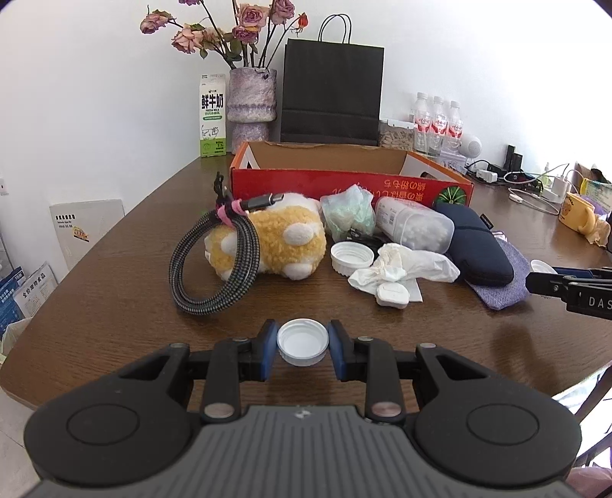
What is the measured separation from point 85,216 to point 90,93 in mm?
473

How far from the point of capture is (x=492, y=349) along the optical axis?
18.2 centimetres

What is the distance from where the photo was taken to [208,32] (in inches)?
20.94

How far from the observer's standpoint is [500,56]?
62.3 cm

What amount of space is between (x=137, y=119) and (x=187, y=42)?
1.272ft

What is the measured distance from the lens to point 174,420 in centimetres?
5.2

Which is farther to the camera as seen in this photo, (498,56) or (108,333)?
(498,56)

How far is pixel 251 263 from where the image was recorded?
19.5 cm

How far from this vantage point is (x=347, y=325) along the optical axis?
0.207 meters

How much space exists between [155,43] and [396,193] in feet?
2.790

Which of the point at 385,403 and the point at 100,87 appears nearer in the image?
the point at 385,403

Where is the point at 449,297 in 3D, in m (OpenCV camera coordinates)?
(0.135, 0.038, 0.239)

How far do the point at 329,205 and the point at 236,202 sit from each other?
10.9 centimetres

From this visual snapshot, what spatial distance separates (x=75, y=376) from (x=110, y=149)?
914mm

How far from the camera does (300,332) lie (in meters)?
0.136

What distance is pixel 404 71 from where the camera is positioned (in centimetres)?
68.6

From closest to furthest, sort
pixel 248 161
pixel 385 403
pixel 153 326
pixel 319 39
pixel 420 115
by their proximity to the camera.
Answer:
pixel 385 403
pixel 153 326
pixel 248 161
pixel 319 39
pixel 420 115

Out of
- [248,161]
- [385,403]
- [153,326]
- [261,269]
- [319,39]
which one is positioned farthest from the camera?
[319,39]

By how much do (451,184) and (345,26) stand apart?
0.623 metres

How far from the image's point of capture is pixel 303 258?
22.9 centimetres

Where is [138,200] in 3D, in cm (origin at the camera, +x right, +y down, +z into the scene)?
(-57.4, -19.2, 86.2)

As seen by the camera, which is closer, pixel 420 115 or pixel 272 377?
pixel 272 377

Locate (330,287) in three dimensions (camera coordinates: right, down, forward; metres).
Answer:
(0.023, 0.027, 0.247)
